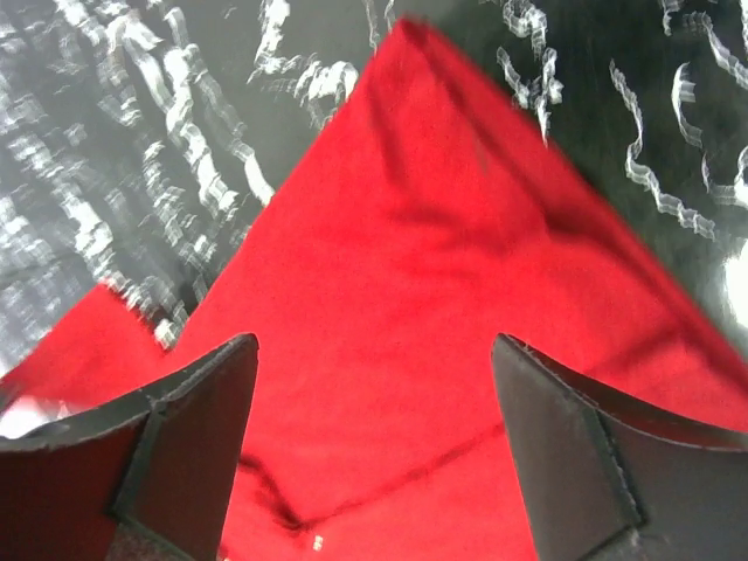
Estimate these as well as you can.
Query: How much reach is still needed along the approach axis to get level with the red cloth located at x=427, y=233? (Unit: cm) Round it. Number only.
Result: 10
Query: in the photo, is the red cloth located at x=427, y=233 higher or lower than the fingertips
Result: higher
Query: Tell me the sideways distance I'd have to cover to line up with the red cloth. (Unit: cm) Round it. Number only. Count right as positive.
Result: 3
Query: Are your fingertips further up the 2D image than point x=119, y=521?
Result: yes
